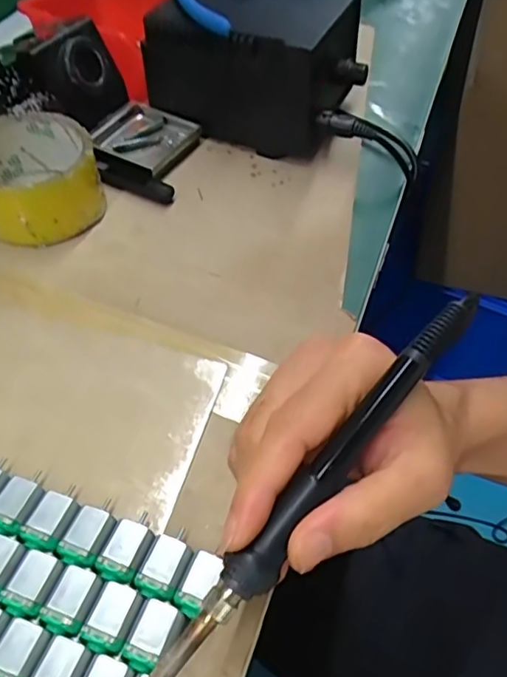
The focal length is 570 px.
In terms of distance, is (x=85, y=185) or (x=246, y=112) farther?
(x=246, y=112)

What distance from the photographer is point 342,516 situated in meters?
0.210

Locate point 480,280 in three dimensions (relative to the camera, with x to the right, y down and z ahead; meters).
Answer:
(0.467, -0.118, 1.196)

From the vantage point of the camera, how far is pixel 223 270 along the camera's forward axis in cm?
38.0

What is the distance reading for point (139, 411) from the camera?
0.313 meters

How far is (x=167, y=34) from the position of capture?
1.367 feet

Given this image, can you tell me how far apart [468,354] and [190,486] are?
0.869 meters

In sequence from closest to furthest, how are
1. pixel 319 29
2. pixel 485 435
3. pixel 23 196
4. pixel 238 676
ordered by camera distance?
pixel 238 676 → pixel 485 435 → pixel 23 196 → pixel 319 29

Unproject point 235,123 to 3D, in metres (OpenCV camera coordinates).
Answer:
(-0.014, -0.165, 0.452)

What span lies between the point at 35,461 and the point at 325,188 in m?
0.276

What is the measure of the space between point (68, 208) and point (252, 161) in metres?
0.153

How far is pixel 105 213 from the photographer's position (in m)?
0.412

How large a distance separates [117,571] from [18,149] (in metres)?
0.309

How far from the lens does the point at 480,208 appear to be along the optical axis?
1029mm

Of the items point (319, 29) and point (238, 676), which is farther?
point (319, 29)

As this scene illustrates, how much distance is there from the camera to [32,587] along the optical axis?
24.1 centimetres

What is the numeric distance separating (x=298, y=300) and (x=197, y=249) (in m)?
0.080

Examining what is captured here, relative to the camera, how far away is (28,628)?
231mm

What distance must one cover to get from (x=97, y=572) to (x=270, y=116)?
337 mm

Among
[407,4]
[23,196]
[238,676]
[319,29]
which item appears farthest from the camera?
[407,4]

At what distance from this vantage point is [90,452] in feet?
0.967

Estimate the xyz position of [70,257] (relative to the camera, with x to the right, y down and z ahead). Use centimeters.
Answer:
(-12.1, -5.3, 38.3)

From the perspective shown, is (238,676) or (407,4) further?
(407,4)
